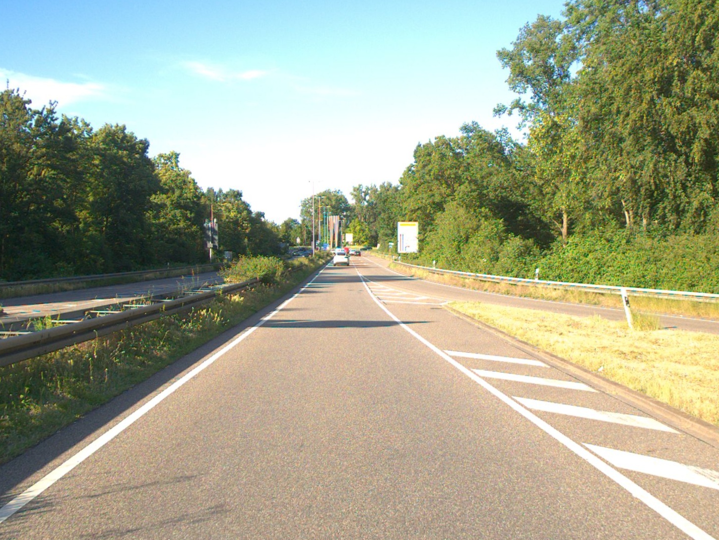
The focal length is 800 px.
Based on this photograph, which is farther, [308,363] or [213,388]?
[308,363]

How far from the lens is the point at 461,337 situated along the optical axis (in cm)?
1682

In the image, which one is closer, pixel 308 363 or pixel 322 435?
pixel 322 435

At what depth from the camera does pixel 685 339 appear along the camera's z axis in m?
18.1

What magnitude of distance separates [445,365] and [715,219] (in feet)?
92.4

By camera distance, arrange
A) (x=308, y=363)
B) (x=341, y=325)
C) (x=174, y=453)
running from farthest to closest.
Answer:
(x=341, y=325) > (x=308, y=363) > (x=174, y=453)

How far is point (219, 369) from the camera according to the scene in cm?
1148

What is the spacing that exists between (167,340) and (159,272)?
176 feet

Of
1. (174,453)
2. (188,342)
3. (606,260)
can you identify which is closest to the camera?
(174,453)

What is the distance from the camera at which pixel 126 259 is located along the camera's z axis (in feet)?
230

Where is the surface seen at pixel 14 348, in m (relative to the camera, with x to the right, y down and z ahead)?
(-3.87, 0.84, 8.98)

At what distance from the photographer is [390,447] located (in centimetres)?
683

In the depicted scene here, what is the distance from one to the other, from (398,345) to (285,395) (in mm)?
5804

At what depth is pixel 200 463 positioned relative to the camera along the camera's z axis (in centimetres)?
628

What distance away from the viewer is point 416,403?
29.2ft

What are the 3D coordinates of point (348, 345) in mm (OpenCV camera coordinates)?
(-199, 1337, 14925)

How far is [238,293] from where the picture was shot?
1092 inches

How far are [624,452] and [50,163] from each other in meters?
65.1

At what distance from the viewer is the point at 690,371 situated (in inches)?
464

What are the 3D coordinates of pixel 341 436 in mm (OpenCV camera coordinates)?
(-166, 1415, 7171)

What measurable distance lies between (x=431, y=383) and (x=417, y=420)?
238cm

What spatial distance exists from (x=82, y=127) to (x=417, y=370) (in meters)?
65.8

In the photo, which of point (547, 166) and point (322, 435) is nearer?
point (322, 435)
